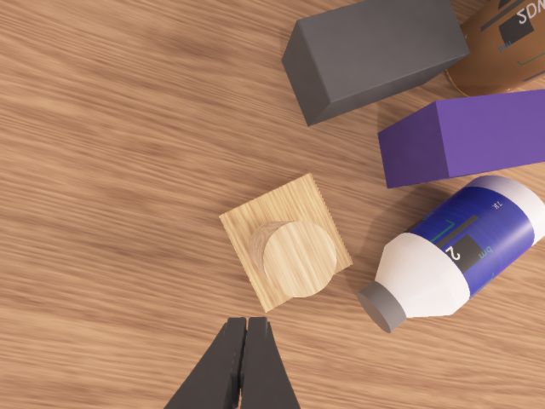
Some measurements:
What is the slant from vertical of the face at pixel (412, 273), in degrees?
42
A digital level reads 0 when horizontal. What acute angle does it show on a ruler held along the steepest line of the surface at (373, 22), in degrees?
0
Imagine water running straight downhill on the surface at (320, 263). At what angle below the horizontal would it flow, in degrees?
0
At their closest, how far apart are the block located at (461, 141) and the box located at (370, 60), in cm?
2.3
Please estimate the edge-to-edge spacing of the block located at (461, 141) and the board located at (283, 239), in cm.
5.3
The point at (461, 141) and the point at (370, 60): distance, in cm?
7.2
